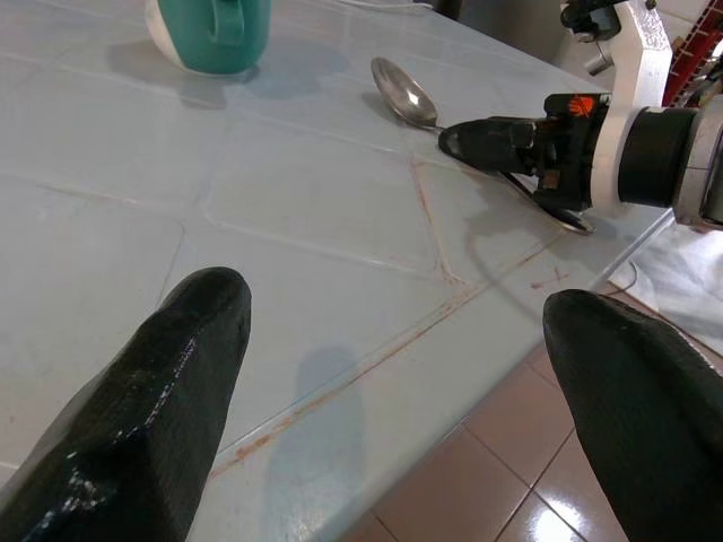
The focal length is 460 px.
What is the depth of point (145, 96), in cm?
26.3
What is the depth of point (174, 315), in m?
0.075
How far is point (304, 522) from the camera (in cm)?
12.0
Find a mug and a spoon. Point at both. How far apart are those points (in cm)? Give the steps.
Mug: at (211, 31), depth ≈ 26.4 cm
Spoon: at (403, 94), depth ≈ 31.1 cm
Difference in the image plane ≈ 11.8 cm
Depth difference = 31.1 − 26.4 = 4.7 cm
Straight-line distance = √(difference in the image plane² + depth difference²) = √(11.8² + 4.7²) = 12.7 cm
